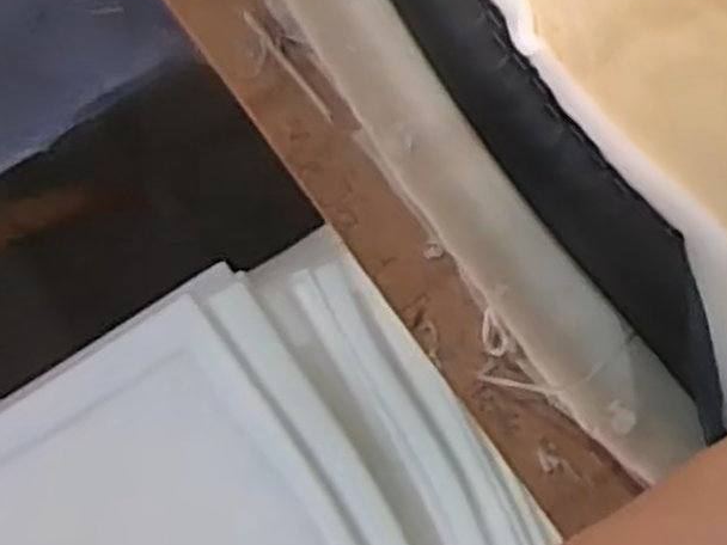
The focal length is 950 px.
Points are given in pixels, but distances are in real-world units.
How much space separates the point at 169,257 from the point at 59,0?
0.828 m

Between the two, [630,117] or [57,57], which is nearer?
[630,117]

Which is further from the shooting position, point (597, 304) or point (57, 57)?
point (57, 57)

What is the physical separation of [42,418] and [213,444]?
166mm

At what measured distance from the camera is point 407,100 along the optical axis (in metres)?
0.471

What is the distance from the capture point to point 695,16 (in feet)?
1.421

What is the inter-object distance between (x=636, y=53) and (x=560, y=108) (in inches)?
1.85

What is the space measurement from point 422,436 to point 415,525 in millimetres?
105

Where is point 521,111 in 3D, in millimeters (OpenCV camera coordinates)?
(80, -81, 468)

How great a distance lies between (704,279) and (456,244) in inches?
4.89

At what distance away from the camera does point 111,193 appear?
163.4cm

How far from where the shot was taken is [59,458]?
1.046 meters

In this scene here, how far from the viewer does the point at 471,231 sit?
18.29 inches

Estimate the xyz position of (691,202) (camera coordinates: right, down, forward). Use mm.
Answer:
(161, -33, 443)

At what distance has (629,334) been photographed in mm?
470

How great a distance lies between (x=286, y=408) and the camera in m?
1.072

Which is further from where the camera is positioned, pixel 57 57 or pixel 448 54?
pixel 57 57

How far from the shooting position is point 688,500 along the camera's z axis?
36.9cm

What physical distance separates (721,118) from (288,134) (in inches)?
9.80

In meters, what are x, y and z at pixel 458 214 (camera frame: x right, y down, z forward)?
(0.048, -0.028, 0.466)

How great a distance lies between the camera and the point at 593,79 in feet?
1.478
